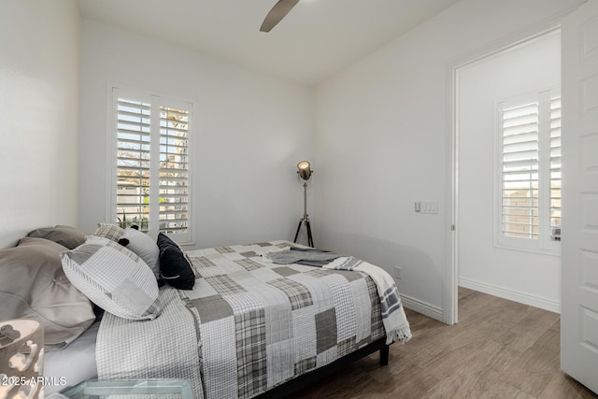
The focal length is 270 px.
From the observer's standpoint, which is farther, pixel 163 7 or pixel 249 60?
pixel 249 60

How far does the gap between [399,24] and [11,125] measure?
10.5 feet

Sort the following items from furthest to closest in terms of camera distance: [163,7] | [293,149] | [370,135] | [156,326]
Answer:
1. [293,149]
2. [370,135]
3. [163,7]
4. [156,326]

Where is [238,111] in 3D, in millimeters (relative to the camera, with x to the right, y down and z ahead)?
(-821, -1197, 3643)

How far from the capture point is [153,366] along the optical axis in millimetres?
1094

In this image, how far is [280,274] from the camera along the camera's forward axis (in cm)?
193

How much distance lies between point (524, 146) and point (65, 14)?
15.3 ft

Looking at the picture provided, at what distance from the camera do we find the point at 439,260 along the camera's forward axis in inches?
104

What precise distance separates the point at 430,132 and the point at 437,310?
1790 mm

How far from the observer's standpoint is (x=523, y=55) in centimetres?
310

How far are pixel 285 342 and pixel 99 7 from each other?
3363mm

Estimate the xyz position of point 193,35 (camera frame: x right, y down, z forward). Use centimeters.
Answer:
(-117, -182, 297)

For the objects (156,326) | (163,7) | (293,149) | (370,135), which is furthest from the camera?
(293,149)

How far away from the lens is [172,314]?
127 centimetres

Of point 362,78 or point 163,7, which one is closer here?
point 163,7

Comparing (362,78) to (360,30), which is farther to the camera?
(362,78)

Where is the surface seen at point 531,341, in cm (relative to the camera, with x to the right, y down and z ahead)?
(196, 120, 226)

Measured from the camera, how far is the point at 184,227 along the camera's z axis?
10.6 feet

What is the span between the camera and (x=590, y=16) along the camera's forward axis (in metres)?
1.63

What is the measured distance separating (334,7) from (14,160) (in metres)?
2.65

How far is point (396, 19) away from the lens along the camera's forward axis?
106 inches

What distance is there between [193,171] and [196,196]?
312mm

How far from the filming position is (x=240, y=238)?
3658 mm
